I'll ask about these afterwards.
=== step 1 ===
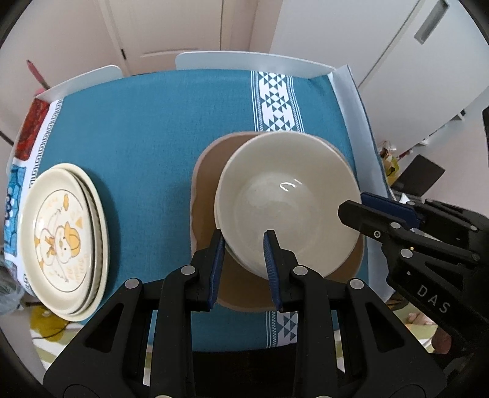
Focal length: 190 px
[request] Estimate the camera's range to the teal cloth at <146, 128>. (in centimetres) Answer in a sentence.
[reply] The picture puts the teal cloth at <146, 128> at a depth of 20.0 centimetres.
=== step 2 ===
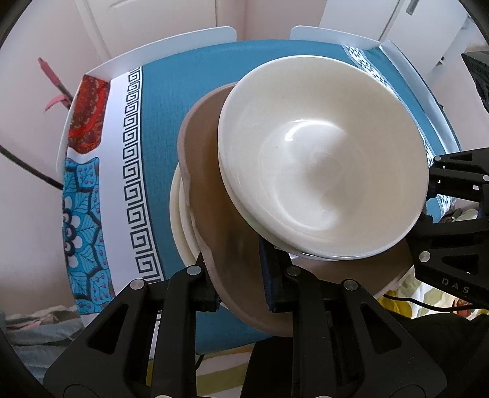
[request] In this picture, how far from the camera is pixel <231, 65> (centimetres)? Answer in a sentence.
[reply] Pixel <231, 65> sits 20.4 centimetres from the camera.
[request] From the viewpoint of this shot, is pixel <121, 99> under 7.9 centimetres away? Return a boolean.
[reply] false
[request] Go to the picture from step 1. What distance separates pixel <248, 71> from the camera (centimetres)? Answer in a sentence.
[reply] Along the camera's viewing axis, pixel <248, 71> is 24.1 centimetres out.
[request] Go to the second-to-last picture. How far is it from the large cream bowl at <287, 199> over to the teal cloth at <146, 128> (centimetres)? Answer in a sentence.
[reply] Going straight from the large cream bowl at <287, 199> to the teal cloth at <146, 128> covers 18.1 centimetres.
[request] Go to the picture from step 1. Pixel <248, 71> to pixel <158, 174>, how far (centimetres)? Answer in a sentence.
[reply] Pixel <248, 71> and pixel <158, 174> sit about 20.0 centimetres from each other.
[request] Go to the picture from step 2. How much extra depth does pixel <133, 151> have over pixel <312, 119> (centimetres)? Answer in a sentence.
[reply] Pixel <133, 151> is farther from the camera than pixel <312, 119> by 4.5 centimetres.
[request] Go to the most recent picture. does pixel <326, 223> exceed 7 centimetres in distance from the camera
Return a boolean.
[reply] true
